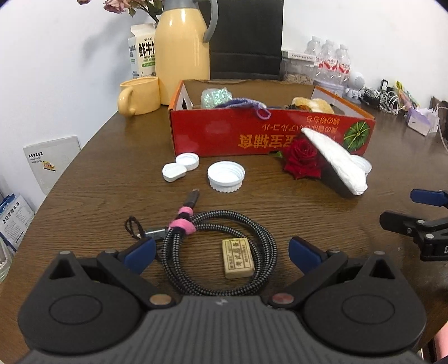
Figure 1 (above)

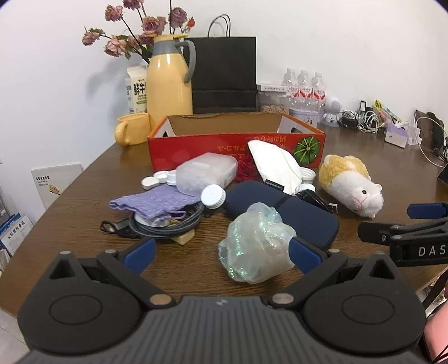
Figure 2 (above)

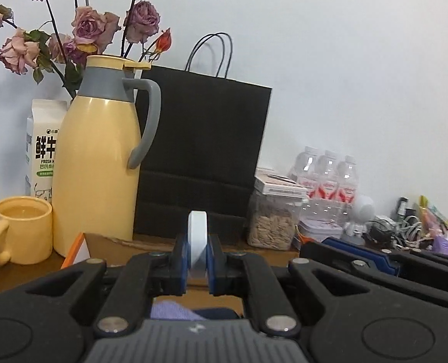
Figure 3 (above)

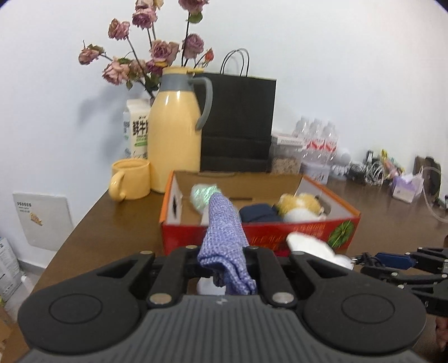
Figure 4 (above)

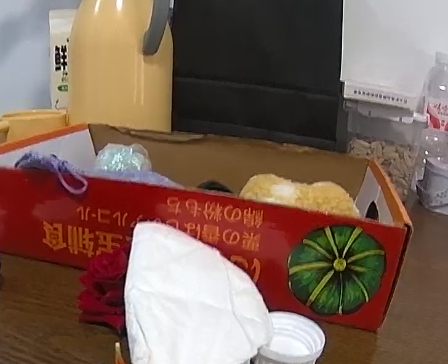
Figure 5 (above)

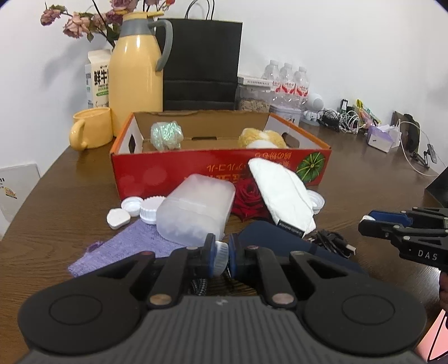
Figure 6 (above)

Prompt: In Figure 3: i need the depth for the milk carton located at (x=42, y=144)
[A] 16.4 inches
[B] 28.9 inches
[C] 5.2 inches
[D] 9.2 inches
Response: A

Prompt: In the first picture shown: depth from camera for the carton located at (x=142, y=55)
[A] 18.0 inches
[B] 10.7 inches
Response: A

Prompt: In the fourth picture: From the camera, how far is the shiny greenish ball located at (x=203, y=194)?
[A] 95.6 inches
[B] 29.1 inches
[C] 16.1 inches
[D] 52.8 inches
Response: C

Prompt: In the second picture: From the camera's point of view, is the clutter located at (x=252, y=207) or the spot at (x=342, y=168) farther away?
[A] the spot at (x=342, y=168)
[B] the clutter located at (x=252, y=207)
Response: A

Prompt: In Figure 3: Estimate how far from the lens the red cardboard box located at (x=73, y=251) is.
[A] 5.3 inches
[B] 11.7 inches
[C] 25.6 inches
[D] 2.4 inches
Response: B

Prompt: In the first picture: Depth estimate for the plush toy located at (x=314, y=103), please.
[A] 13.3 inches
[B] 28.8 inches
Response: A

